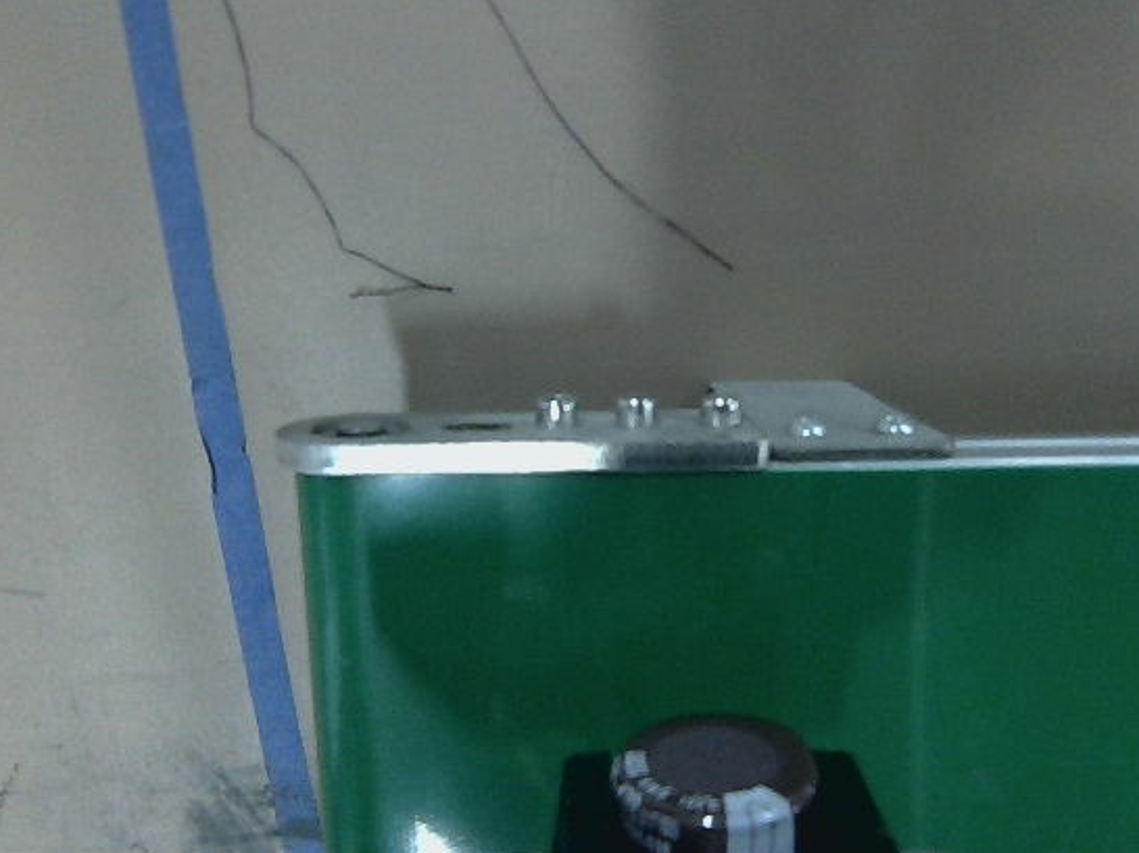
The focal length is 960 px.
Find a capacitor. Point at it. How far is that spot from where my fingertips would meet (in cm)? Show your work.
Where the fingertips would meet: pixel (706, 812), depth: about 16.0 cm
Capacitor: pixel (716, 791), depth: about 12.2 cm
Forward = object depth - fingertip depth = 12.2 - 16.0 = -3.8 cm
Right of the fingertips: about -0.2 cm
Down from the fingertips: about -1.7 cm
Straight-line distance = sqrt(forward^2 + right^2 + down^2) = sqrt((-3.8)^2 + (-0.2)^2 + (-1.7)^2) = 4.2 cm
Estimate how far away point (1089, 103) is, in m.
0.224
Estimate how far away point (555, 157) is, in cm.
21.8
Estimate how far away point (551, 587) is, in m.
0.165
